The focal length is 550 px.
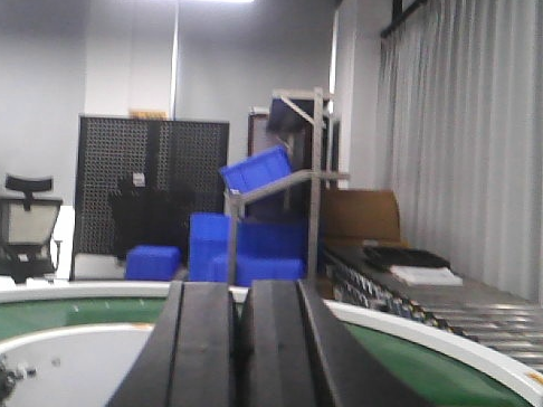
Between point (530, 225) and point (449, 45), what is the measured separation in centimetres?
140.8

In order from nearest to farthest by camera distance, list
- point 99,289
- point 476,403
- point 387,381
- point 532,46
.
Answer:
point 387,381
point 476,403
point 99,289
point 532,46

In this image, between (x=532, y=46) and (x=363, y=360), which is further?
(x=532, y=46)

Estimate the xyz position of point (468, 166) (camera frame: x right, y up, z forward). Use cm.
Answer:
(105.0, 20.4, 305.3)

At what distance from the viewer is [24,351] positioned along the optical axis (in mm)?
1128

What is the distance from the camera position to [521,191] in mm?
2554

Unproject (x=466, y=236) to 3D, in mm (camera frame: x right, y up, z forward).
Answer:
(1027, -171, 3044)

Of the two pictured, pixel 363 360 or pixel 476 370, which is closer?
pixel 363 360

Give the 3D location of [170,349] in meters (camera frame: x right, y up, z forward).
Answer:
(-0.021, -0.031, 0.118)

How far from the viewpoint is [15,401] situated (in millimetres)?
1061

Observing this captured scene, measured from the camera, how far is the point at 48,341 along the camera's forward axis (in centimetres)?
118.2

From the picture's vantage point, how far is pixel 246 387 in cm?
8.6

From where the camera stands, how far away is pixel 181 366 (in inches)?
3.48

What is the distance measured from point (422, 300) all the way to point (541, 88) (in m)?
1.095

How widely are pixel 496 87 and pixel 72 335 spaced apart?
7.718ft

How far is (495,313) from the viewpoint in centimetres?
206.0

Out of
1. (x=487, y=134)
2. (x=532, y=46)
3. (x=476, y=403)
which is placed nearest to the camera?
(x=476, y=403)

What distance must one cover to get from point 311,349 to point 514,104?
9.100ft

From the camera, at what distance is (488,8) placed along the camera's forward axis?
2938 millimetres

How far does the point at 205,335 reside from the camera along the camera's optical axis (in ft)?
0.314

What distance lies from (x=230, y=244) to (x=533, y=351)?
136.5cm

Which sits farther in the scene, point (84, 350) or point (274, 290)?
point (84, 350)

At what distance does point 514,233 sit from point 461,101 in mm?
923
